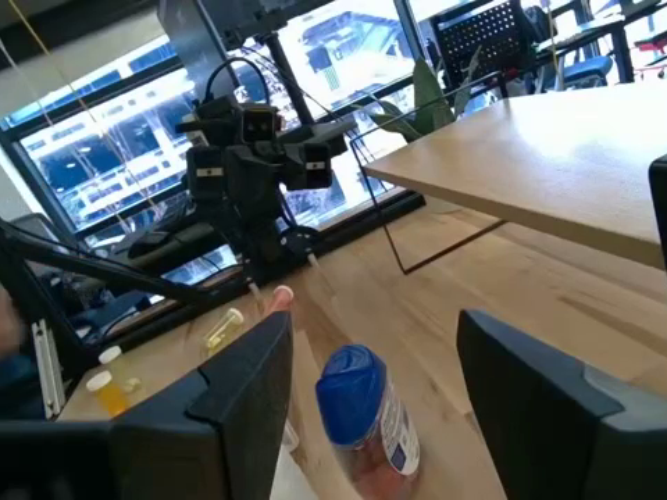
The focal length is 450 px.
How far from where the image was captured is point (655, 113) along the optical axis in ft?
0.93

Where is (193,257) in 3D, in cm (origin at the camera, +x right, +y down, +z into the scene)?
(-25.0, 1.4, 81.1)

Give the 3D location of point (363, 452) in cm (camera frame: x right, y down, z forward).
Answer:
(1.7, 11.6, 25.6)

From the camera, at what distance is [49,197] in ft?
9.66

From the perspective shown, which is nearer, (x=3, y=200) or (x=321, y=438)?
(x=321, y=438)

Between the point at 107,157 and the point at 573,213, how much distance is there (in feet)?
10.54

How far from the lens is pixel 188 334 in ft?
2.24

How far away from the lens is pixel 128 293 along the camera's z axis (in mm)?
832

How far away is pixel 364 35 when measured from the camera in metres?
2.97

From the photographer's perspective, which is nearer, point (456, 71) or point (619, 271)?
point (619, 271)

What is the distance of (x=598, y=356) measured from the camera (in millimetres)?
320

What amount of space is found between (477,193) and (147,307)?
719 millimetres

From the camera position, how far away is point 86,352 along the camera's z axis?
0.70 m

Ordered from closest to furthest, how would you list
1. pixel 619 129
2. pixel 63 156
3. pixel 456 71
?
pixel 619 129, pixel 456 71, pixel 63 156

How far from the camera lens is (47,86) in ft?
9.16

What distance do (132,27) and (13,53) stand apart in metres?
0.72

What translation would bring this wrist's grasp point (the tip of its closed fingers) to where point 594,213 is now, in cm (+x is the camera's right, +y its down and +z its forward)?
(10.6, -3.5, 9.2)

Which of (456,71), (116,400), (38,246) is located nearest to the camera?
(116,400)

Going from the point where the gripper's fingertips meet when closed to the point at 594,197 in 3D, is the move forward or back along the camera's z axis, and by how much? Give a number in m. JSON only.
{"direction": "forward", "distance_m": 0.107}

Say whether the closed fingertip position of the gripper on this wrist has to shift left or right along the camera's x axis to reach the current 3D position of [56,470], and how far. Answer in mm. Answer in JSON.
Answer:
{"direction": "left", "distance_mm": 34}

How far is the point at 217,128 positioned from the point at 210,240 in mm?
283

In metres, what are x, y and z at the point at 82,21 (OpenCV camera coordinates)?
(-1.530, -1.394, 2.737)

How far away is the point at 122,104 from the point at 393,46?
180.0cm

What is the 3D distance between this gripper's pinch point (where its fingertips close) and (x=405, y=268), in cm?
47.3

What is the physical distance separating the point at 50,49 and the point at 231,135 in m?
2.90

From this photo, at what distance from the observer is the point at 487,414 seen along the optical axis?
3.52 inches

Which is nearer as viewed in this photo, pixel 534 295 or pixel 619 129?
pixel 619 129
